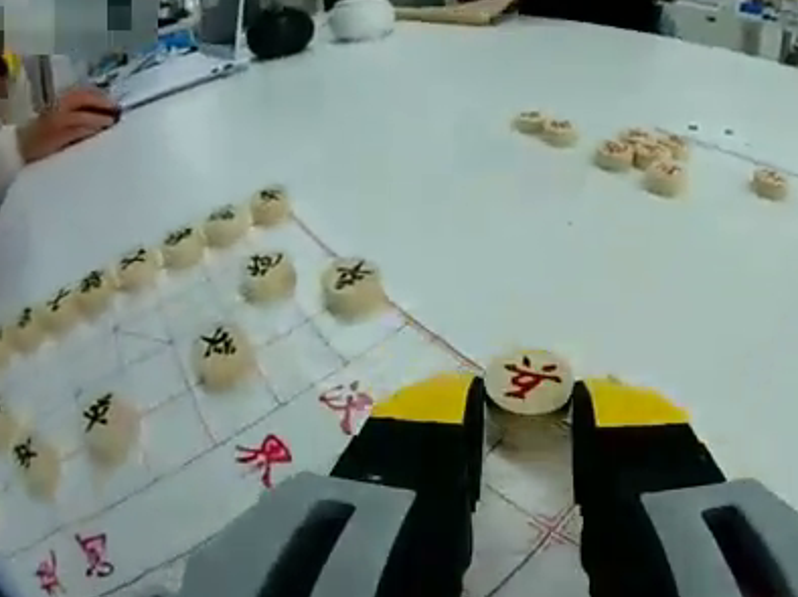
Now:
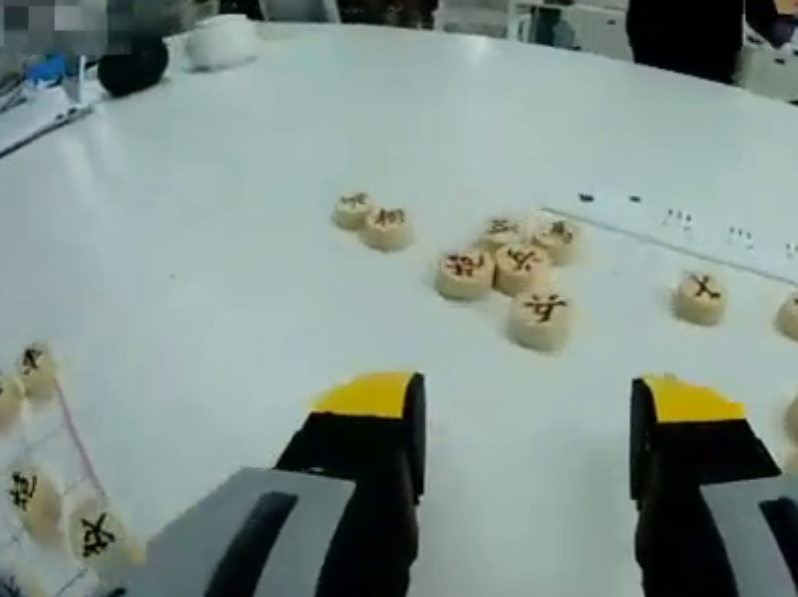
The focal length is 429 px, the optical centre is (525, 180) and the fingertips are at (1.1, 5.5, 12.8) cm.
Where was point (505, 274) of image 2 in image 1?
[641, 156]
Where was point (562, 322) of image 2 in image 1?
[681, 183]
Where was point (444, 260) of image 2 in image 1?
[601, 146]
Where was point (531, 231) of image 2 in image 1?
[656, 137]
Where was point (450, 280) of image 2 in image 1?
[605, 156]
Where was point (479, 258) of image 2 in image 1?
[624, 145]
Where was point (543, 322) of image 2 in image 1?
[669, 179]
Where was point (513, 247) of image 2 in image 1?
[645, 143]
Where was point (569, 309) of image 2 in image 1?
[685, 173]
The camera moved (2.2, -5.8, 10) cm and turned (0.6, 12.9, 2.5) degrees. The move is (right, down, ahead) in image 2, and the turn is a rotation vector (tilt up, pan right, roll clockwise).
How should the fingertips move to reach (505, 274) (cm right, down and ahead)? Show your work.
Same point in image 1: (641, 156)
Lens distortion: small
Corrected for the turn = (641, 156) rotated by (-0.6, -12.9, -2.5) degrees = (541, 158)
Disparity in y = 158 - 274 = -116 px
Pixels from centre = 158 - 180 = -22 px
Depth = (focal length × move down - pixels from centre × move ahead) / disparity = (429 × (-5.8) - (-22) × 10) / (-116) = (-2488.2 - (-220)) / (-116) = -2268.2 / (-116) = 19.6 cm
Right of the camera = (x - centre x) × depth / focal length = (505 - 525) × 19.6 / 429 = -0.9 cm
Down from the camera = (y - centre y) × depth / focal length = (274 - 180) × 19.6 / 429 = 4.3 cm
From the fingertips = (right, down, depth) - fingertips = (-0.9, 4.3, 19.6) - (1.1, 5.5, 12.8) = (-2.0, -1.2, 6.8) cm
Between the fingers? no
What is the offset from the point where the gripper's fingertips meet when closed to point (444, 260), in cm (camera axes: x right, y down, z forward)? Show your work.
Same point in image 1: (601, 146)
Lens distortion: small
Corrected for the turn = (601, 146) rotated by (-0.6, -12.9, -2.5) degrees = (502, 150)
Disparity in y = 150 - 260 = -110 px
Pixels from centre = 150 - 180 = -30 px
Depth = (focal length × move down - pixels from centre × move ahead) / disparity = (429 × (-5.8) - (-30) × 10) / (-110) = (-2488.2 - (-300)) / (-110) = -2188.2 / (-110) = 19.9 cm
Right of the camera ≈ -3.9 cm
Down from the camera ≈ 3.8 cm
From the fingertips = (right, down, depth) - fingertips = (-3.9, 3.8, 19.9) - (1.1, 5.5, 12.8) = (-5.0, -1.7, 7.1) cm
Between the fingers? no
